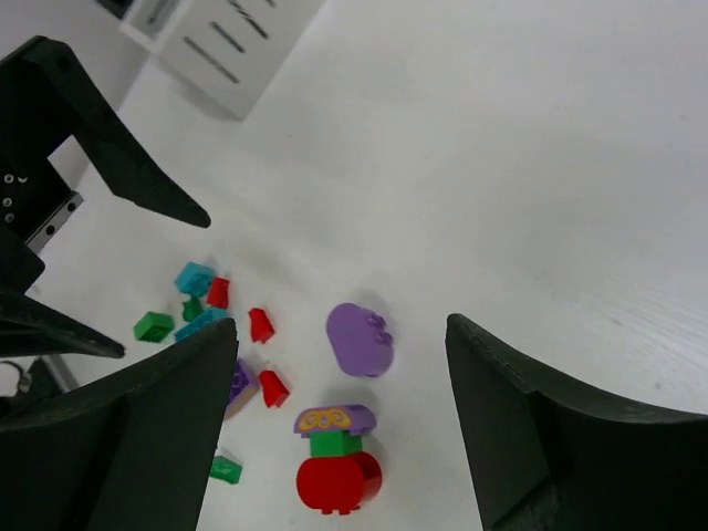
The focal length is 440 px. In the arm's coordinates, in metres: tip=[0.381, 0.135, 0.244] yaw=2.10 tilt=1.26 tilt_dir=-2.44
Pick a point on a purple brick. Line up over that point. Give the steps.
Purple brick: at (362, 343)
Spot straight below the gripper: (486, 379)
Error right in the image ~ -0.089 m
Error up in the image ~ 0.031 m
Image right, in the arm's axes = (cos(yaw), sin(yaw)) = (cos(2.10), sin(2.10)) = (-0.505, 0.863)
Image up, in the arm's axes = (-sin(yaw), cos(yaw)) = (-0.863, -0.505)
Move = error right * image right + error up * image up = -0.089 * (-0.505, 0.863) + 0.031 * (-0.863, -0.505) = (0.018, -0.092) m
Target = tip + move = (0.381, 0.135) + (0.018, -0.092) = (0.399, 0.043) m
Length of the move = sqrt(0.018**2 + (-0.092)**2) = 0.094 m
Lined up already (within 0.02 m)? 0.094 >= 0.02, so no
